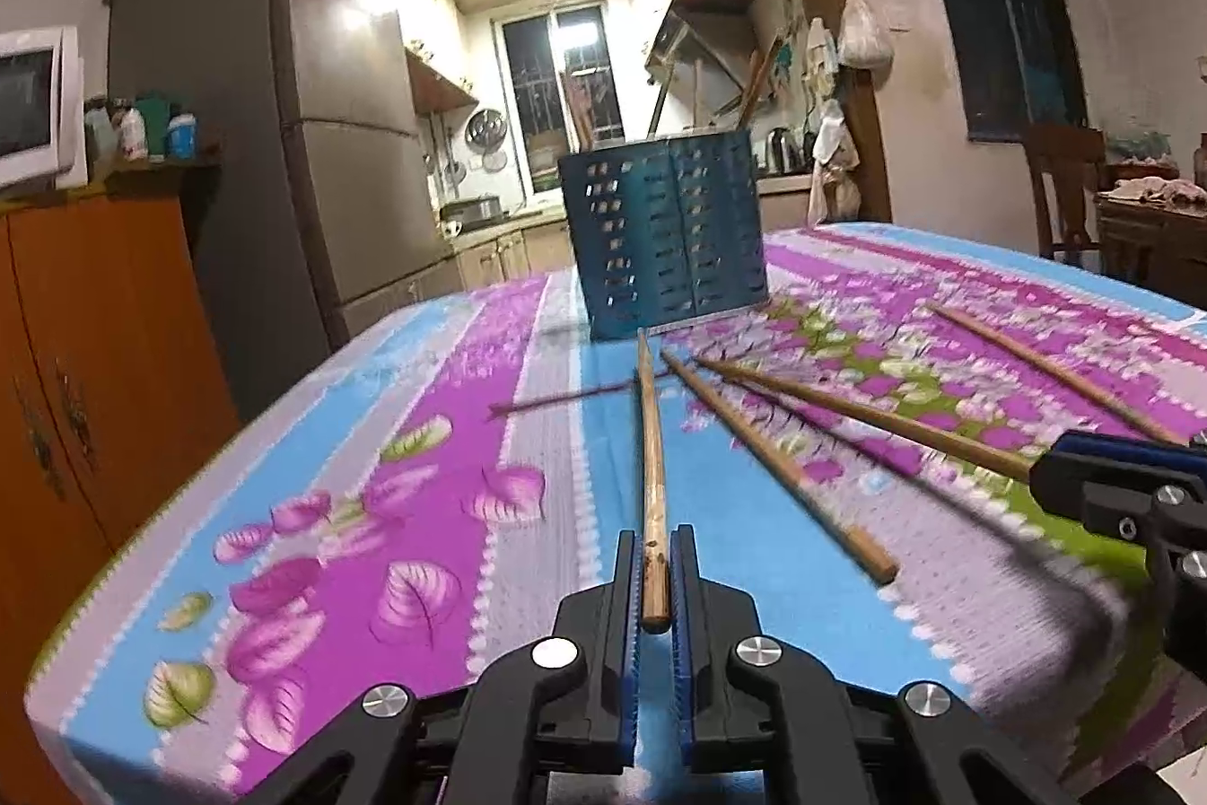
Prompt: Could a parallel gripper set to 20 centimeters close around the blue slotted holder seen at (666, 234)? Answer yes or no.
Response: Yes.

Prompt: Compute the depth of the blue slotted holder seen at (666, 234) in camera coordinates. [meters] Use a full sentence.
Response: Seen from the camera, the blue slotted holder seen at (666, 234) lies at a depth of 0.381 meters.

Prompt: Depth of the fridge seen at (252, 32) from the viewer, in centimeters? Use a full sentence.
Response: The estimated depth of the fridge seen at (252, 32) from the camera is 65.5 centimeters.

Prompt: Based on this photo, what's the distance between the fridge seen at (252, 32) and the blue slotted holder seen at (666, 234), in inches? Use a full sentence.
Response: The distance of the fridge seen at (252, 32) from the blue slotted holder seen at (666, 234) is about 38.9 inches.

